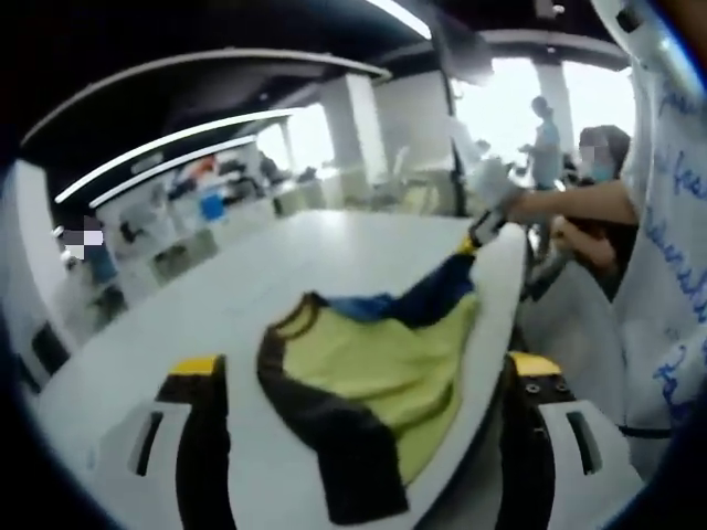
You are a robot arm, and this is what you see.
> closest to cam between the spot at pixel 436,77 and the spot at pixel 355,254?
When the spot at pixel 436,77 and the spot at pixel 355,254 are compared by distance to the camera, the closer is the spot at pixel 355,254.
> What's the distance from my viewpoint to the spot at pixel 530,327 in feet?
The camera's distance to the spot at pixel 530,327 comes out to 1.0 feet.
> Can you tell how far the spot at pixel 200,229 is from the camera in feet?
Relative to the camera, the spot at pixel 200,229 sits at a depth of 6.3 feet.
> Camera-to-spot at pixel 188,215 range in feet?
The spot at pixel 188,215 lies at roughly 6.2 feet from the camera.
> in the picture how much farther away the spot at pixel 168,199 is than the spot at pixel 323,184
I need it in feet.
The additional distance from the camera to the spot at pixel 168,199, beyond the spot at pixel 323,184, is 2.7 feet.
